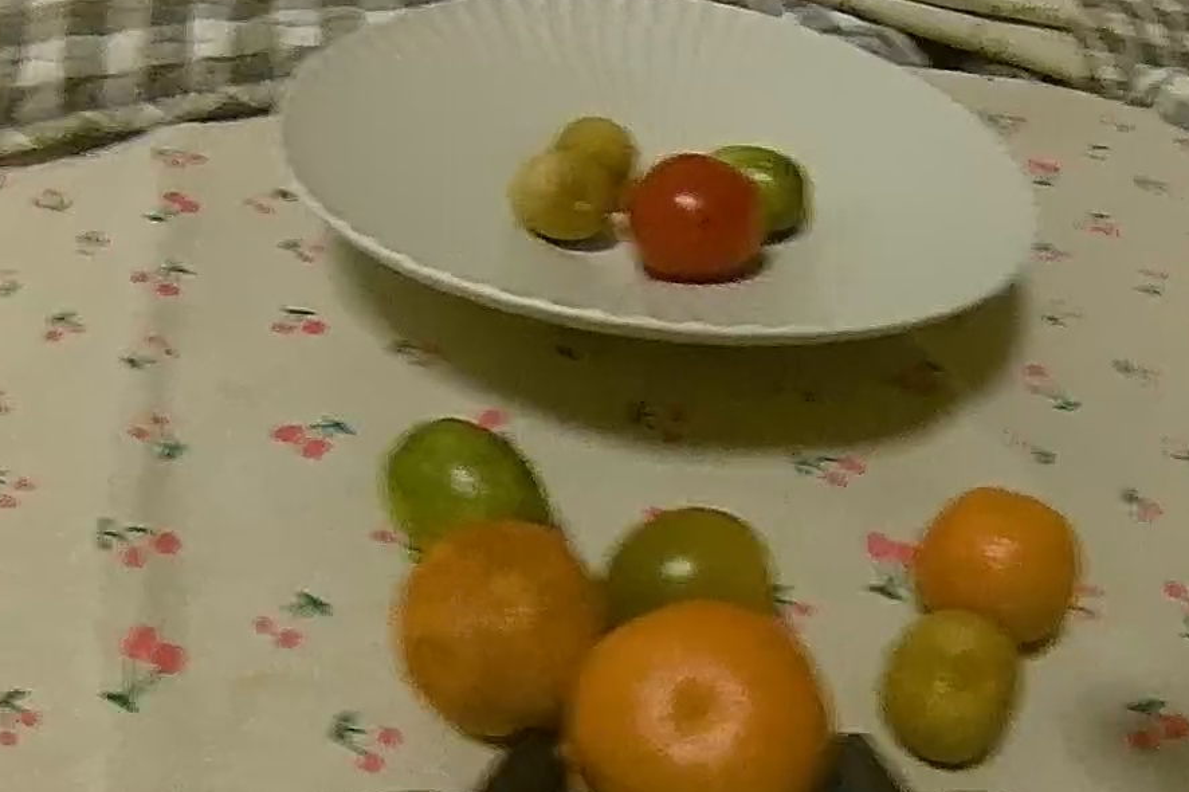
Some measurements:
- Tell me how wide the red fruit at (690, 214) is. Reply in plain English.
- To grasp the red fruit at (690, 214), the gripper must open about 3.5 centimeters.
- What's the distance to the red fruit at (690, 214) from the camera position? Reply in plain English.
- From the lens, the red fruit at (690, 214) is about 24.8 centimeters away.
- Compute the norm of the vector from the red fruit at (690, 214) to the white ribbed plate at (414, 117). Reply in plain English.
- Taking depth into account, the red fruit at (690, 214) and the white ribbed plate at (414, 117) are 9.7 centimeters apart.
